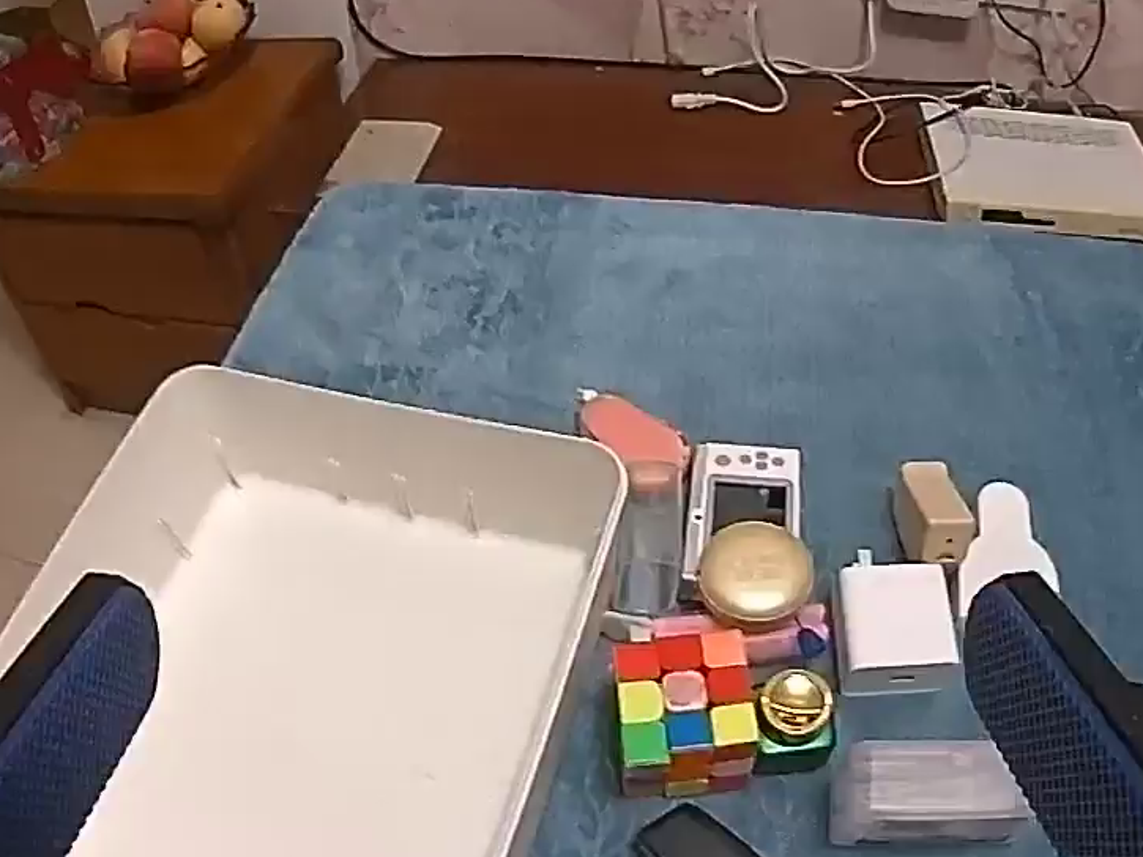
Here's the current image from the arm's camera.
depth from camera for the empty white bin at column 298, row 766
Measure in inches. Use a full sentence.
The camera is separated from the empty white bin at column 298, row 766 by 15.0in.
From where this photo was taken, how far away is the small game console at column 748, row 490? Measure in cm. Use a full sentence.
The camera sees the small game console at column 748, row 490 at a depth of 46.2cm.
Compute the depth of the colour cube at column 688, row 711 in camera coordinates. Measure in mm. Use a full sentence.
In this image, the depth of the colour cube at column 688, row 711 is roughly 350mm.
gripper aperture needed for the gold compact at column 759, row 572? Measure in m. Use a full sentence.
The width of the gold compact at column 759, row 572 is 0.052m.
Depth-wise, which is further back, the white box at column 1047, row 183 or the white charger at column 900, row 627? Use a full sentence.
Given the white box at column 1047, row 183 and the white charger at column 900, row 627, the farther one from the lens is the white box.
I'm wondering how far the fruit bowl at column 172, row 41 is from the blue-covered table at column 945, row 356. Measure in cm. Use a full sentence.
The fruit bowl at column 172, row 41 lies at a distance from the blue-covered table at column 945, row 356 of about 101.2cm.
